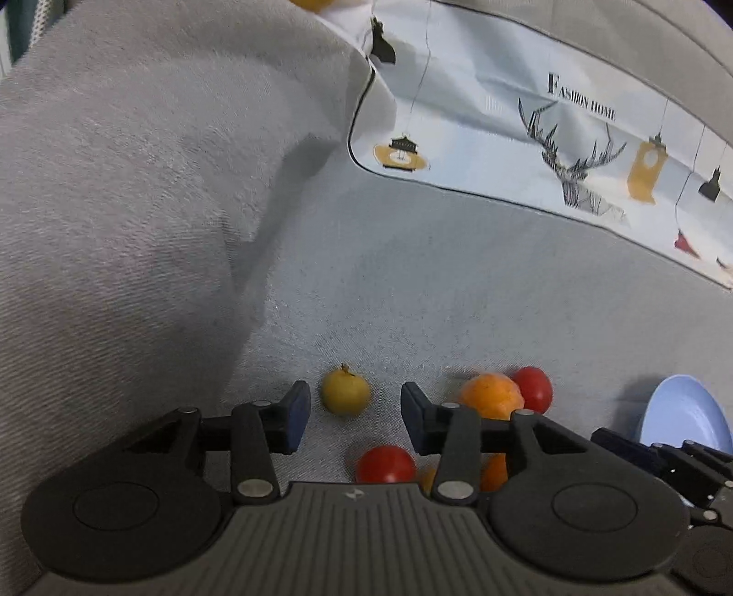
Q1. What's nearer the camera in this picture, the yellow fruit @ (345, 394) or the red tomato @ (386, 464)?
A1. I'd say the red tomato.

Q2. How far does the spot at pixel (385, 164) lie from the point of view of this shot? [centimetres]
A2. The spot at pixel (385, 164) sits about 35cm away.

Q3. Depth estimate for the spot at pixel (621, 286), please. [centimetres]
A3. I'd estimate 29cm.

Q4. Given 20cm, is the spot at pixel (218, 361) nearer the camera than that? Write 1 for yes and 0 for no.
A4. 1

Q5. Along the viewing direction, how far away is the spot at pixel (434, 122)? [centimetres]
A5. I'd estimate 39cm.

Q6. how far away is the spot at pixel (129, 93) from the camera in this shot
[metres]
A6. Roughly 0.10m from the viewpoint.

